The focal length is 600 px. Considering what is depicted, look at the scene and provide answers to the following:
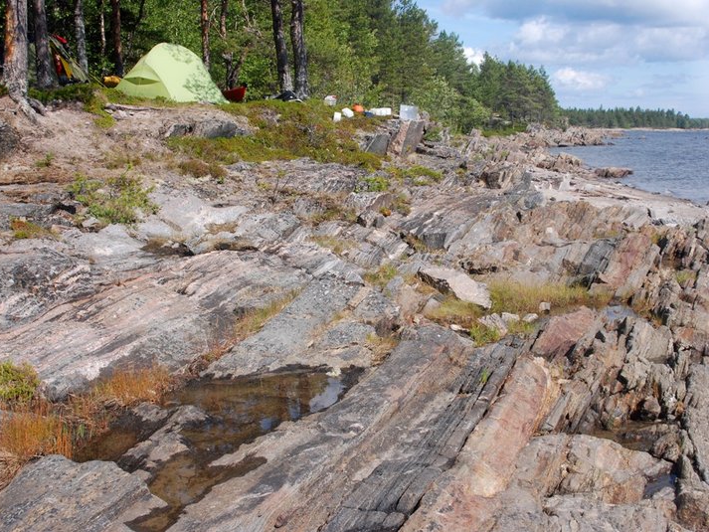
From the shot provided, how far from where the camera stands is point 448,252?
64.0 ft

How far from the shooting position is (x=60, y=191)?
57.3 feet

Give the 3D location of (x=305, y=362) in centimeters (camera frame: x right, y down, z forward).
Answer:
(-97, 193, 1204)

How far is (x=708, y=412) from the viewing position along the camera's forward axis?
10.7m

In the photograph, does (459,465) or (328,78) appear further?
(328,78)

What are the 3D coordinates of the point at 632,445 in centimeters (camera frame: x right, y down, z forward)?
(478, 309, 1031)

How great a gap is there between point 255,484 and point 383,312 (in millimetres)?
6610

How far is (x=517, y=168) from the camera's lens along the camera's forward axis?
27.6m

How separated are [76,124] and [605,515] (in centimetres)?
2110

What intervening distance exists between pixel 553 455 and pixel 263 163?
17443mm

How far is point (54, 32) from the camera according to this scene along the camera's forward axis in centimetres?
3651

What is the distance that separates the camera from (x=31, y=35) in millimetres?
31408

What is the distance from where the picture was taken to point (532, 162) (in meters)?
54.1

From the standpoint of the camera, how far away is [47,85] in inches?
1005

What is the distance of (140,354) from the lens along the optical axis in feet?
37.2

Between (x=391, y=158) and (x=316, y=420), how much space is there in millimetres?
20013

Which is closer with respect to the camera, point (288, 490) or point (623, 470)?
point (288, 490)

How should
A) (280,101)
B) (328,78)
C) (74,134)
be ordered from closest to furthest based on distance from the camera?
1. (74,134)
2. (280,101)
3. (328,78)

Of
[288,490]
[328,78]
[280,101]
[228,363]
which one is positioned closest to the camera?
[288,490]

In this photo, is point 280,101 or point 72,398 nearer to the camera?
point 72,398

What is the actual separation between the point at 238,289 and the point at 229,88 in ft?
76.5

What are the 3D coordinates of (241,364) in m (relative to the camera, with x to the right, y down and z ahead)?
(-2.21, 1.92, 11.76)

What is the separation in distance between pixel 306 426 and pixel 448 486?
2655mm
